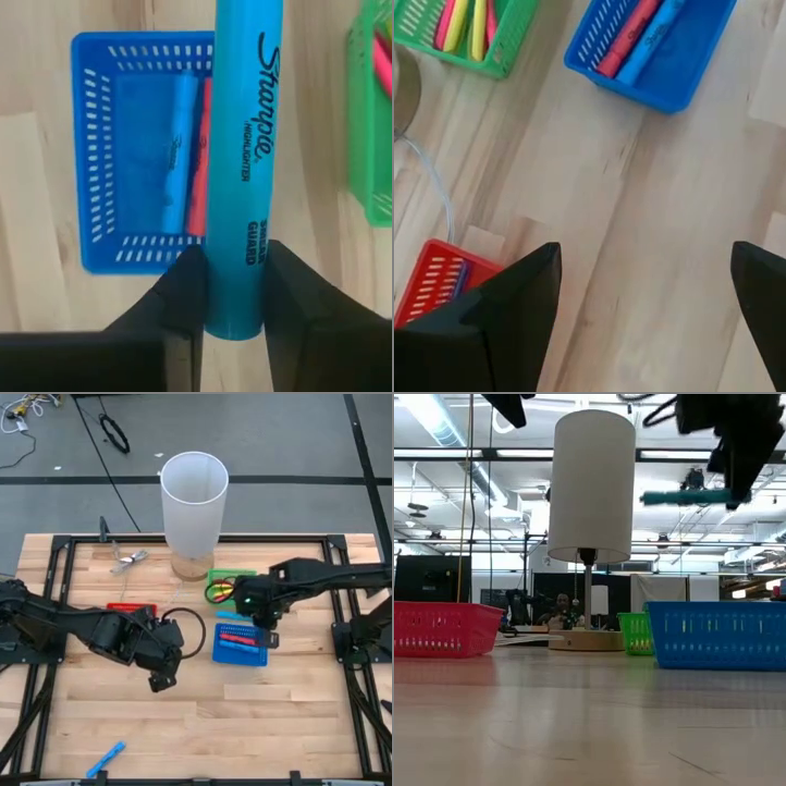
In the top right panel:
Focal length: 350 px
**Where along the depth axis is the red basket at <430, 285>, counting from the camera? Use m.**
It's 0.319 m away.

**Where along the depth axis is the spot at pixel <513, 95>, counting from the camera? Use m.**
It's 0.374 m away.

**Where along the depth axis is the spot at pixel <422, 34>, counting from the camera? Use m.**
It's 0.376 m away.

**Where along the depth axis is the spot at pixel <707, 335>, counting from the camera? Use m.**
It's 0.307 m away.

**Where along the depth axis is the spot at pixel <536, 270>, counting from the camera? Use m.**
It's 0.084 m away.

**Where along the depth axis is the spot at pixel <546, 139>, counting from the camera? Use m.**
It's 0.360 m away.

